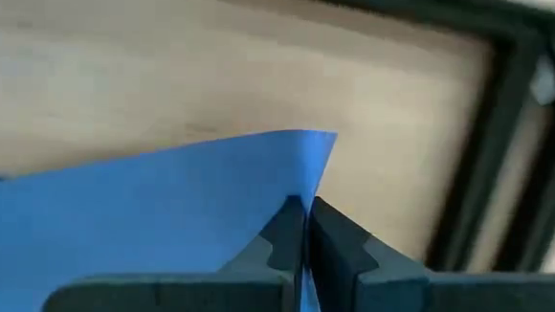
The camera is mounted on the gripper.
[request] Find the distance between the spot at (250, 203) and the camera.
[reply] About 20.1 centimeters.
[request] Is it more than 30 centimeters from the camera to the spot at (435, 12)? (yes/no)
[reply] No.
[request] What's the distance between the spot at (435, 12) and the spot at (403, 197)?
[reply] About 12.4 centimeters.
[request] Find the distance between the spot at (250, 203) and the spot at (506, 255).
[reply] About 20.3 centimeters.
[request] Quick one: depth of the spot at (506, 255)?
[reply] About 23.6 centimeters.
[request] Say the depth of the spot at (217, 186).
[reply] About 20.0 centimeters.
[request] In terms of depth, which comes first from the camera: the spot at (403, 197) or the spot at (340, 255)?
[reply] The spot at (340, 255).
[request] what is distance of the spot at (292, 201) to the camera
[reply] About 9.8 centimeters.
